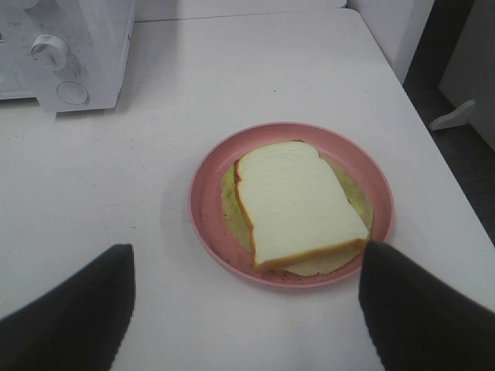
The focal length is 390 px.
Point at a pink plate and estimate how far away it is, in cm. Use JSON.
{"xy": [337, 148], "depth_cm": 46.0}
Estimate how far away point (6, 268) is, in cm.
38.7
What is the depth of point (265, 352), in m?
0.331
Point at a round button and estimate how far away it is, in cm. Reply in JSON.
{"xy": [73, 93], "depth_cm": 48.7}
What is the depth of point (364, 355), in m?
0.328
